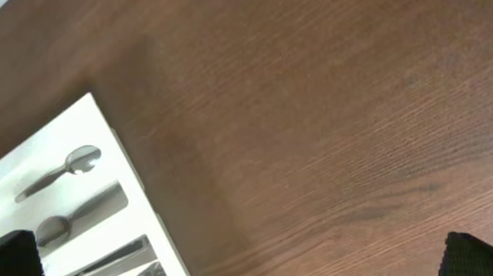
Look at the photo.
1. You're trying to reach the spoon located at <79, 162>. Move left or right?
For the spoon located at <79, 162>, it's left.
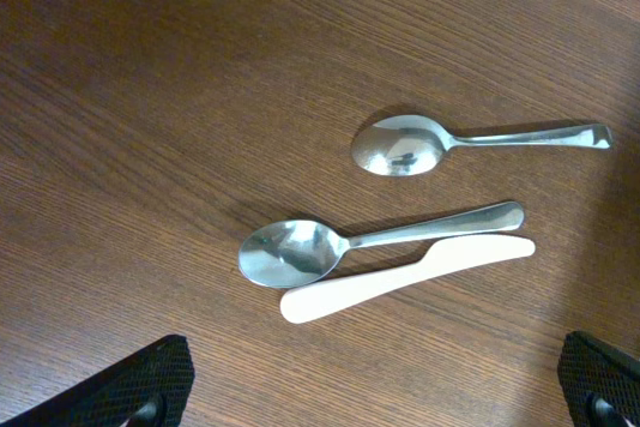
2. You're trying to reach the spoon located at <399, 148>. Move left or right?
For the spoon located at <399, 148>, it's right.
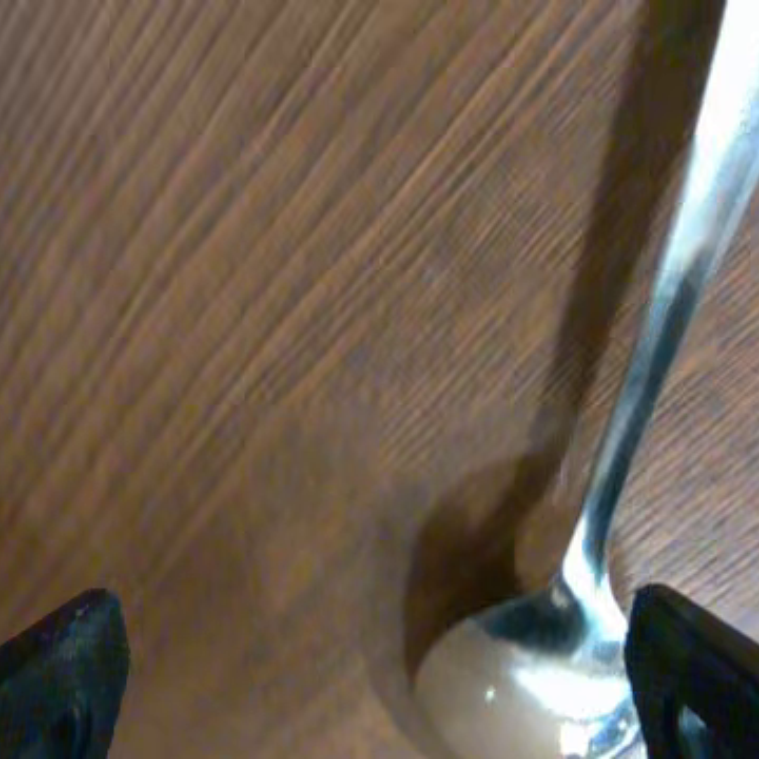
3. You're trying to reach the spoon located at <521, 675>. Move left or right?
For the spoon located at <521, 675>, it's right.
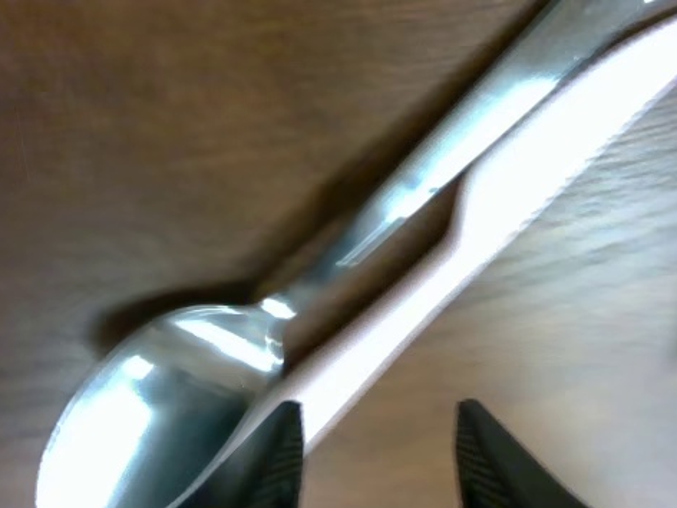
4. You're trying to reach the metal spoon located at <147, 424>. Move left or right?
For the metal spoon located at <147, 424>, it's left.
